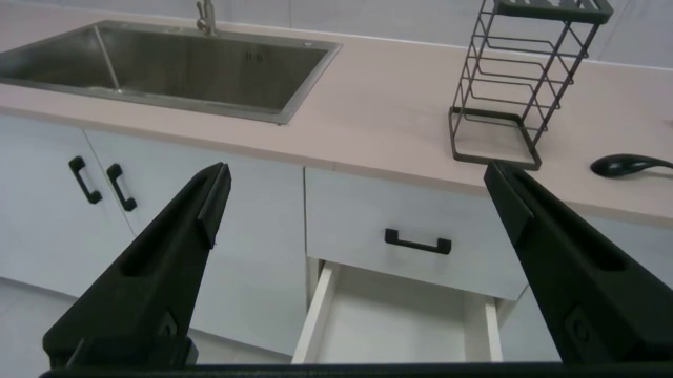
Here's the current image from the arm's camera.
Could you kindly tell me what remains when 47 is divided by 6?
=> The remainder is 5 when 47 is divided by 6.
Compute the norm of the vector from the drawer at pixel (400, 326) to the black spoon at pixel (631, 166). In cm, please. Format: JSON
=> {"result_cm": 48.8}
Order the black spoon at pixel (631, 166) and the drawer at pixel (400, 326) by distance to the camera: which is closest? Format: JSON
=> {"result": "black spoon"}
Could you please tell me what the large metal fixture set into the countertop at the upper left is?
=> A sink
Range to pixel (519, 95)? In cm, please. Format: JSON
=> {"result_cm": 68.1}
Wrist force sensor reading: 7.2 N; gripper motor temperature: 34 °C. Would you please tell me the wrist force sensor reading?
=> The wrist force sensor reads 7.2 N.
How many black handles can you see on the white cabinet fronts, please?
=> Three
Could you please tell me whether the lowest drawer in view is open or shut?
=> It is open
